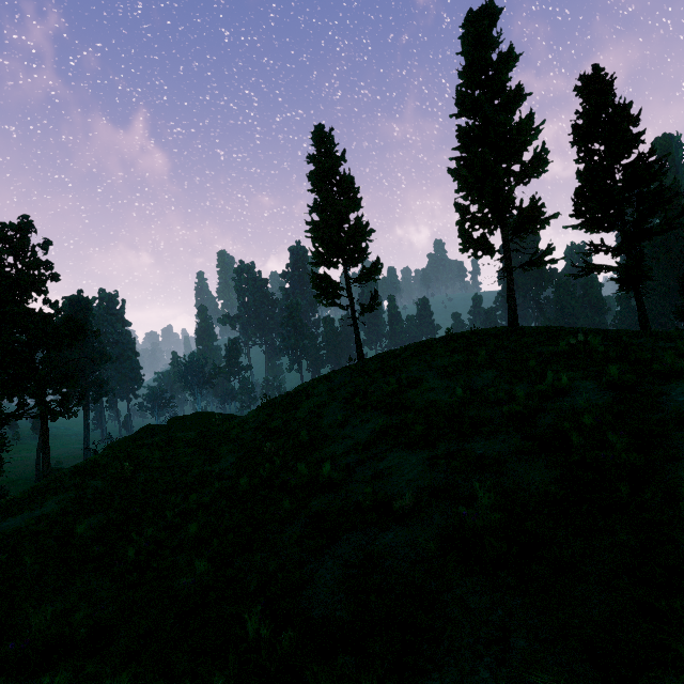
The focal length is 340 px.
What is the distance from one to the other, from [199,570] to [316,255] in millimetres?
20394

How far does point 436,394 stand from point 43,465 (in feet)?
131

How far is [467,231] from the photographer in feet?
58.6

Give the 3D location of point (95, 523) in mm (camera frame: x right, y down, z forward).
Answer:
(-7417, 5454, 10297)

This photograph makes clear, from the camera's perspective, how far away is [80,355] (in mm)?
72062

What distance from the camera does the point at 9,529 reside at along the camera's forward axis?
10078mm

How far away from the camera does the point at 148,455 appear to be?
16.4 metres

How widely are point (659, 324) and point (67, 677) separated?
107488 millimetres

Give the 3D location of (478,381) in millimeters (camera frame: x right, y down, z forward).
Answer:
(4383, 1255, 11000)

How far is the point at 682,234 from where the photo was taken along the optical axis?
71.9 metres

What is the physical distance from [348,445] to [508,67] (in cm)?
1916

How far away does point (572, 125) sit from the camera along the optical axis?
20.9 meters

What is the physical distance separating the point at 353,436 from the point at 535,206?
12692 millimetres

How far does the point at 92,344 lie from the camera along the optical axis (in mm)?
74938

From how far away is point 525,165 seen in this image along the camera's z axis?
1612 cm

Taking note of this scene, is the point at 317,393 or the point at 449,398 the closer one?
the point at 449,398

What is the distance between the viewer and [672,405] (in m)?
5.39

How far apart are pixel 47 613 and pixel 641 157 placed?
28.0m

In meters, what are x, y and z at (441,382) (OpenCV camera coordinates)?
(3.56, 1.43, 12.20)
